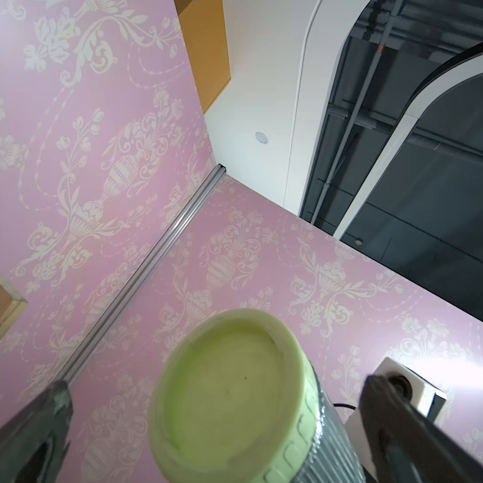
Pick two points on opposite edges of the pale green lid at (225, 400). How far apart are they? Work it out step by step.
Physical size: about 7.8 cm
Edge pixels: (151, 400), (318, 400)
Size in the image = 318 - 151 = 167 px
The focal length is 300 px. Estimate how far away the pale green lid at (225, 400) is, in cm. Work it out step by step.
Depth = focal length * physical size / size in the image = 300 * 7.8 / 167 = 14.0 cm
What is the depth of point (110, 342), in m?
0.87
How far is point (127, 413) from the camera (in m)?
0.80
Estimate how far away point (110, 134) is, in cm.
56.7
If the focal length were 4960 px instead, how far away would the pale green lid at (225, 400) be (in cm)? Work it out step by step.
Depth = focal length * physical size / size in the image = 4960 * 7.8 / 167 = 231.7 cm
